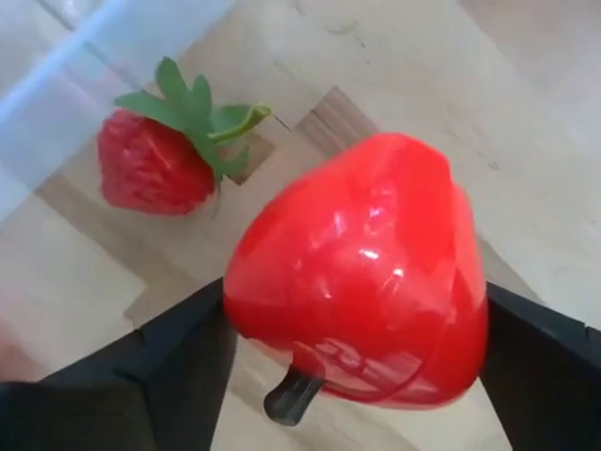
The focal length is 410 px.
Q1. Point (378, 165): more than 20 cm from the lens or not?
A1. no

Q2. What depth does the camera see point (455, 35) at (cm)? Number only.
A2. 12.5

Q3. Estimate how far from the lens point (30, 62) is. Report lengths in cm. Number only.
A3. 12.0

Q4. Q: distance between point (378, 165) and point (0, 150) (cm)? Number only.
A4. 11.2

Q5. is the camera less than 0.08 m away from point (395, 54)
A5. no

